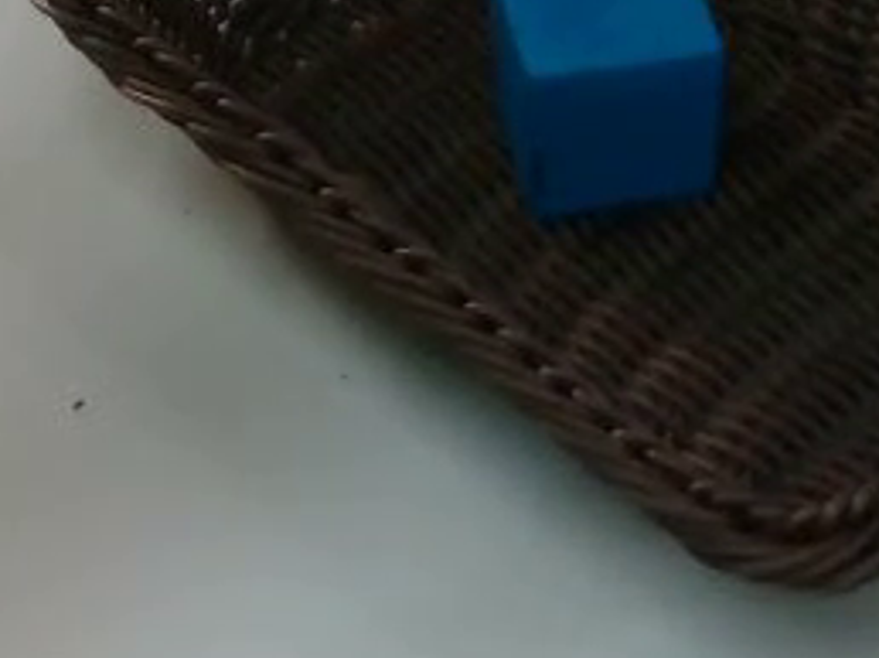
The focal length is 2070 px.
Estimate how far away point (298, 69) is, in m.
0.574
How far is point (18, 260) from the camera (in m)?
0.545
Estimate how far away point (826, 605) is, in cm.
46.8
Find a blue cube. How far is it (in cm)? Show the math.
Position in the image: (608, 39)
Opposite edges: (500, 87), (719, 54)
Size in the image = sqrt((719 - 500)^2 + (87 - 54)^2) = 221 px
Actual size: about 5.4 cm
Depth = focal length * actual size / size in the image = 2070 * 5.4 / 221 = 50.6 cm
